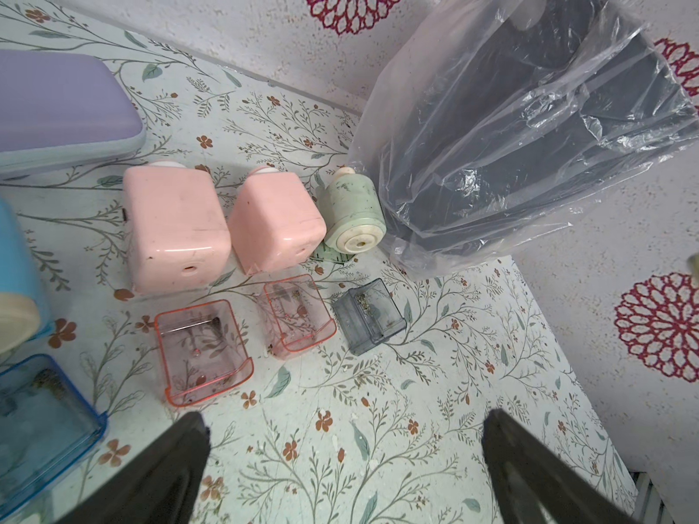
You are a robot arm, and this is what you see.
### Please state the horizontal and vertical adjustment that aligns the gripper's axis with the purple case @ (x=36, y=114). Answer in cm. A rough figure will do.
Move the gripper 21 cm left and 8 cm up.

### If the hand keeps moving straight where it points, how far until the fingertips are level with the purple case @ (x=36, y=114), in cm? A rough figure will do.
15 cm forward.

